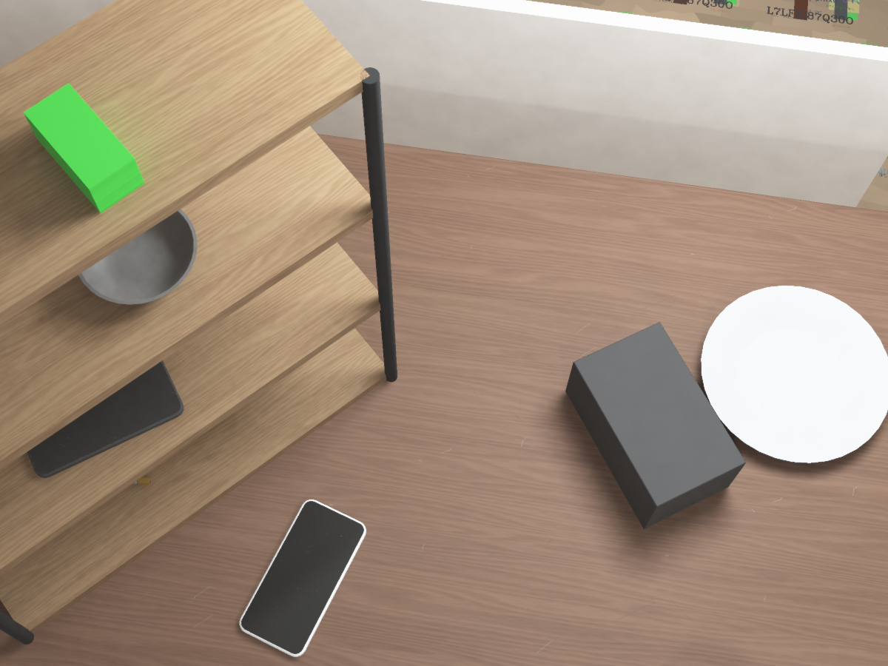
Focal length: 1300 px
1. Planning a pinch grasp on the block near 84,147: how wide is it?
0.04 meters
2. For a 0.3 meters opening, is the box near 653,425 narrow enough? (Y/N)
Y
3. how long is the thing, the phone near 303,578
0.16 meters
